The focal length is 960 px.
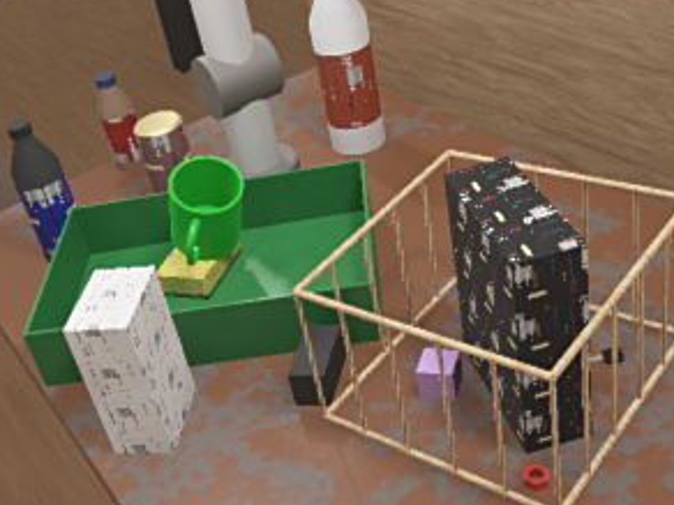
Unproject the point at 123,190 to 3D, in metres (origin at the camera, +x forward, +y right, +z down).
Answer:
(1.394, -0.313, -0.091)

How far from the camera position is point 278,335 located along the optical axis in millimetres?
1012

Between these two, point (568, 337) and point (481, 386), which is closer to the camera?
point (568, 337)

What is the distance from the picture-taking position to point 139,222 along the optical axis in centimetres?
122.9

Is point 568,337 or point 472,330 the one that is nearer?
point 568,337

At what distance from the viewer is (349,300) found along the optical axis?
3.242 ft

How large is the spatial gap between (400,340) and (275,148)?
1.306ft

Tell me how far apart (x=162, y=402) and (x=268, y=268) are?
0.291 m

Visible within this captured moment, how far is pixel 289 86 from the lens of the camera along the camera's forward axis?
5.206ft

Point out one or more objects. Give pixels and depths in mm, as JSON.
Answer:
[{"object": "block", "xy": [430, 379], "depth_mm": 919}, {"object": "box", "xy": [132, 360], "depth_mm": 861}, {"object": "bottle", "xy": [40, 185], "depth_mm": 1188}]

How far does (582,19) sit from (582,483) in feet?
1.763

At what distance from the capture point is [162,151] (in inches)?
49.74

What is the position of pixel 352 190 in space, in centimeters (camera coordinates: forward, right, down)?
(121.1, 1.8, -7.8)

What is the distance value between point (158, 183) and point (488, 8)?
1.584 ft

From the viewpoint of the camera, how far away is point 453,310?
1.040 metres

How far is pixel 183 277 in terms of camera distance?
1.117 meters

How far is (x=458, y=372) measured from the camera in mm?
931
